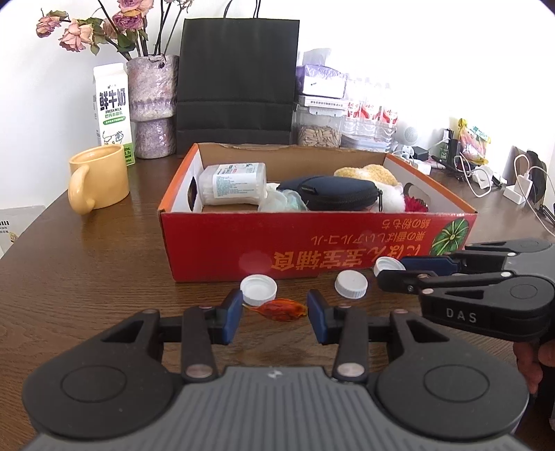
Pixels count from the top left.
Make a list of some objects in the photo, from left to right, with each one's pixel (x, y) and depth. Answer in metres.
- yellow mug: [99, 179], 0.298 m
- milk carton: [111, 100], 0.394 m
- gray flower vase: [152, 79], 0.428 m
- red cardboard box: [222, 243], 0.195 m
- black paper bag: [236, 77], 0.470 m
- white bottle cap: [257, 290], 0.204 m
- purple tissue pack: [321, 81], 0.473 m
- white bottle cap: [350, 284], 0.217 m
- clear plastic bottle: [353, 94], 0.590 m
- clear plastic bottle: [369, 114], 0.603 m
- white bottle cap: [385, 263], 0.211 m
- clear plastic bottle: [389, 114], 0.609 m
- plush toy: [393, 201], 0.263 m

